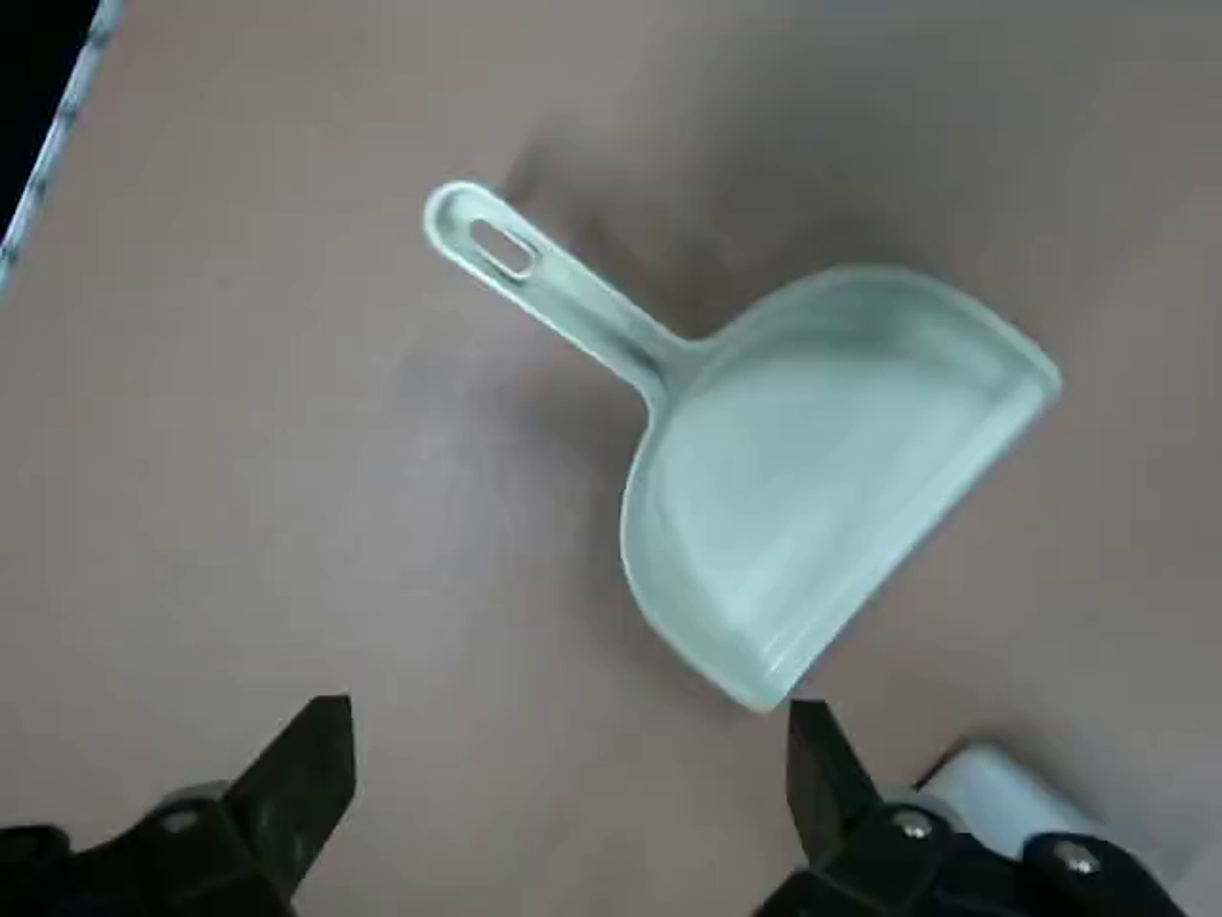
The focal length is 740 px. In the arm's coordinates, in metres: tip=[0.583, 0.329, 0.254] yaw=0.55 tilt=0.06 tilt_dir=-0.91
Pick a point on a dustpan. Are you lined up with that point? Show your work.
Dustpan: pixel (821, 495)
Spot straight below the gripper: (604, 478)
Error right in the picture ~ 0.119 m
Error up in the picture ~ -0.009 m
Picture right, in the arm's axes = (cos(yaw), sin(yaw)) = (cos(0.55), sin(0.55)) = (0.853, 0.523)
Picture up, in the arm's axes = (-sin(yaw), cos(yaw)) = (-0.523, 0.853)
Move = error right * picture right + error up * picture up = 0.119 * (0.853, 0.523) + (-0.009) * (-0.523, 0.853) = (0.106, 0.055) m
Target = tip + move = (0.583, 0.329) + (0.106, 0.055) = (0.689, 0.384) m
Distance to move = sqrt(0.106**2 + 0.055**2) = 0.119 m
Lined up (within 0.02 m)? 0.119 >= 0.02, so no
